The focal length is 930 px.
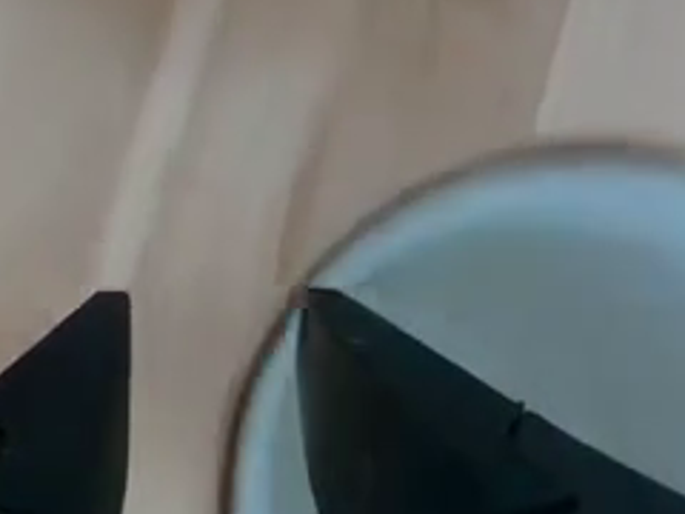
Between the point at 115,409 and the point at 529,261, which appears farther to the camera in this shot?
the point at 529,261

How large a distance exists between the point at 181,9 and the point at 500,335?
109 mm

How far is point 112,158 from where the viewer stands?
22.2cm

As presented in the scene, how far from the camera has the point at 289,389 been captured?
222 millimetres

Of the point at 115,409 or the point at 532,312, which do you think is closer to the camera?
the point at 115,409

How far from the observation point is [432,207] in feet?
0.748

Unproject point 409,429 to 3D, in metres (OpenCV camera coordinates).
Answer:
(0.005, 0.014, 0.079)

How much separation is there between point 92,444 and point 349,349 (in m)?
0.030

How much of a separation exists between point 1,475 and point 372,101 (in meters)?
0.180

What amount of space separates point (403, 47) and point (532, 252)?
57 mm

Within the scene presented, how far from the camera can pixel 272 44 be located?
0.748ft

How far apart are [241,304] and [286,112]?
4.8 centimetres

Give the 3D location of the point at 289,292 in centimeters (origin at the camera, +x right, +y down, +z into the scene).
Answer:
(-1.3, 0.8, 22.5)

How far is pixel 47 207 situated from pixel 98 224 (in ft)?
0.045

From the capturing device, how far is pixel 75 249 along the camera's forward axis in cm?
22.0

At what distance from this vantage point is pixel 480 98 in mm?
232

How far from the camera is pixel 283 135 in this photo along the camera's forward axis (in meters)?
0.227

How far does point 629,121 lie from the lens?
9.25 inches

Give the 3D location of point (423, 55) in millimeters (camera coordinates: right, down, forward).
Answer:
(19, -49, 231)

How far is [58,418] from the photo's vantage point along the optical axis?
0.070 metres
